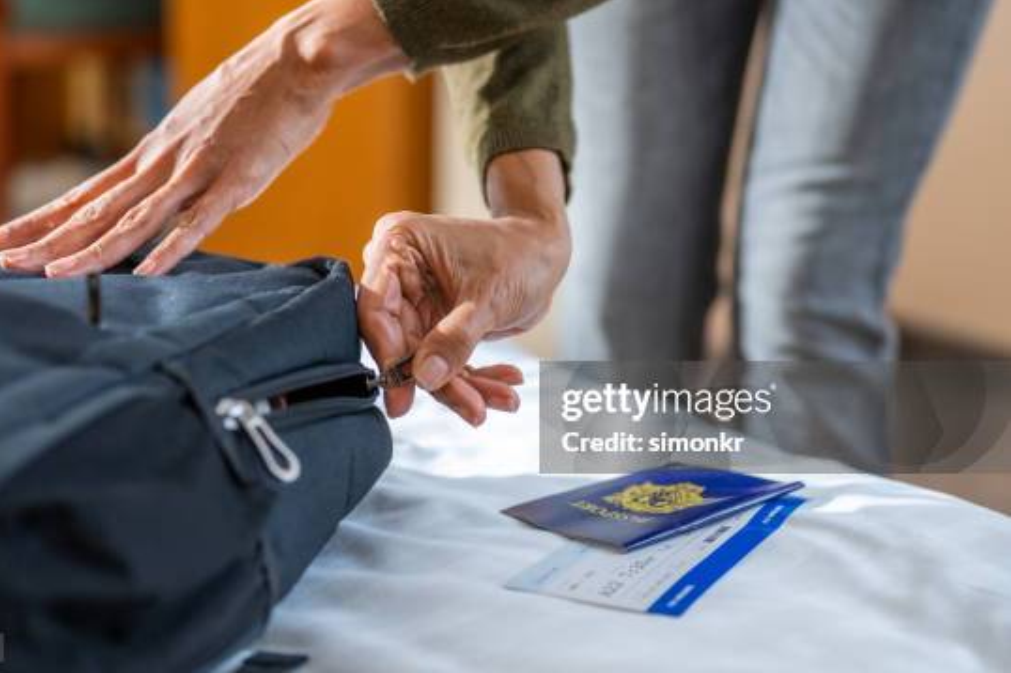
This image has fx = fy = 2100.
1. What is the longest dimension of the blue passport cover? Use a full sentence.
The longest visible dimension of the blue passport cover is 0.143 metres.
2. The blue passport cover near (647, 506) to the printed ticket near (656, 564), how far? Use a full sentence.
As the crow flies, the blue passport cover near (647, 506) to the printed ticket near (656, 564) is 0.056 metres.
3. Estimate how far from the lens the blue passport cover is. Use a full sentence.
The camera's distance to the blue passport cover comes out to 1.011 metres.
